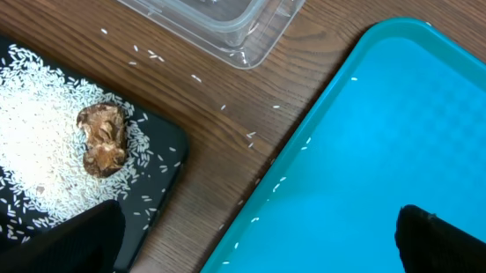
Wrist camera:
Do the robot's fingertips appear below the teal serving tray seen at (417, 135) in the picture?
Yes.

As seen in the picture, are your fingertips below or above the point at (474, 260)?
Above.

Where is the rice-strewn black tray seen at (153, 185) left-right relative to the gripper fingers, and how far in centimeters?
Left: 10.2 cm.

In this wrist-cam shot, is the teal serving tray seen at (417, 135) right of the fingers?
Yes.

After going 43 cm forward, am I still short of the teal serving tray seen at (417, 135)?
No.

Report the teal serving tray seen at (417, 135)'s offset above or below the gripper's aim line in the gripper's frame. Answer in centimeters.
Down: 6.9 cm.

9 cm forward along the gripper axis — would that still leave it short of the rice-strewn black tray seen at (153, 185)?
Yes.

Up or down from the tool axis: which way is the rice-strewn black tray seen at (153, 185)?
Down.

